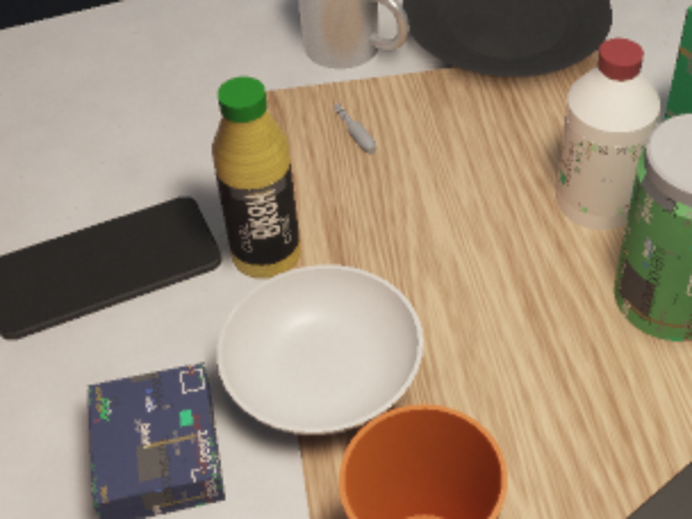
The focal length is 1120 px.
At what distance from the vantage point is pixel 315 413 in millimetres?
735

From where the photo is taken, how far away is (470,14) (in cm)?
99.6

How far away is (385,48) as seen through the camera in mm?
946

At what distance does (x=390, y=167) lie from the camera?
2.893 ft

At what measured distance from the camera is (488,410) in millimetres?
733

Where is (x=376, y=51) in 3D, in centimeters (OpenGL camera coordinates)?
(2.7, 18.1, -97.2)

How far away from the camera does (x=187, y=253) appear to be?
824 mm

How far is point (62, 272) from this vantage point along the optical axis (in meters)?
0.82

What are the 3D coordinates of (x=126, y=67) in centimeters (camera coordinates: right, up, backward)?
(-18.6, 16.4, -97.6)

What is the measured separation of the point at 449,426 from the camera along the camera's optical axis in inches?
24.62

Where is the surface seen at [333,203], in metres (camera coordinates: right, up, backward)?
(-0.009, 0.043, -0.859)

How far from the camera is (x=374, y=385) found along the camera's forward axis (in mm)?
745
